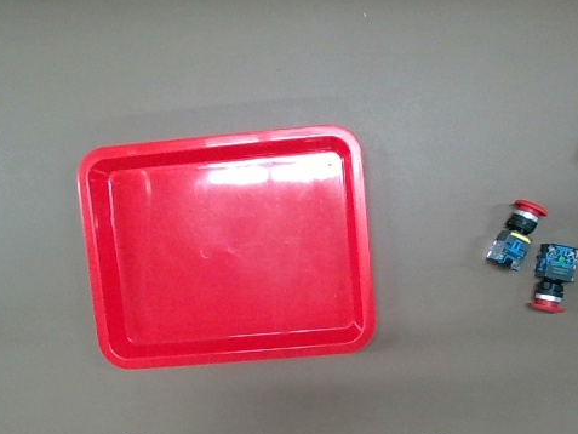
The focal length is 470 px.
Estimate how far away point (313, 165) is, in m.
0.559
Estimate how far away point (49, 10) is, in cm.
55.0
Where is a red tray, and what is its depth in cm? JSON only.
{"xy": [227, 241], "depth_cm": 57.4}
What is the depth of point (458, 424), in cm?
58.5
